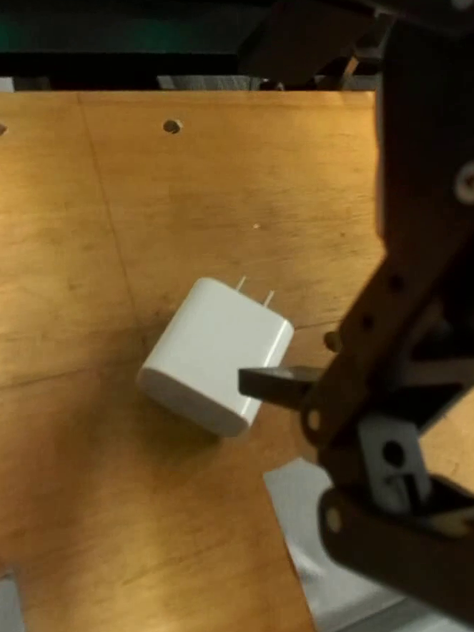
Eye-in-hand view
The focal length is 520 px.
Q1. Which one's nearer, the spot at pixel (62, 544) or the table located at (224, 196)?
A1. The spot at pixel (62, 544) is closer.

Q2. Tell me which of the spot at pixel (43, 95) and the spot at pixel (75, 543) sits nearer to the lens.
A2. The spot at pixel (75, 543) is nearer the lens.

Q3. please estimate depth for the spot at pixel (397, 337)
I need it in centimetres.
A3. Somewhere near 9 centimeters.

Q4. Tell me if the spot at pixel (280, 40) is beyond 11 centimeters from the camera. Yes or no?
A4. Yes

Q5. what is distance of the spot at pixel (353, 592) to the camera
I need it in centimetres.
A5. 18 centimeters.

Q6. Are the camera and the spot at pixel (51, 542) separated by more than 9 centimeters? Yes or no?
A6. Yes

